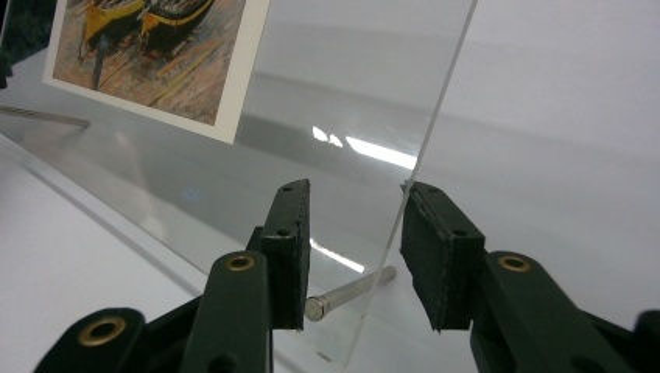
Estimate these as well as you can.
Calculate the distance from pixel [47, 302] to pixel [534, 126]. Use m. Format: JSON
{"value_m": 0.304}
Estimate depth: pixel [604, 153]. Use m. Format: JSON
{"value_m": 0.183}
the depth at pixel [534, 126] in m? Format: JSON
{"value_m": 0.205}
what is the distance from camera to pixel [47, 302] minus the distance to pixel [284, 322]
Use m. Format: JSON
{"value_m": 0.114}
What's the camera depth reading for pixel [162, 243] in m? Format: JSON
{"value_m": 0.203}
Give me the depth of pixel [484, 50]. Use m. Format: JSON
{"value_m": 0.262}
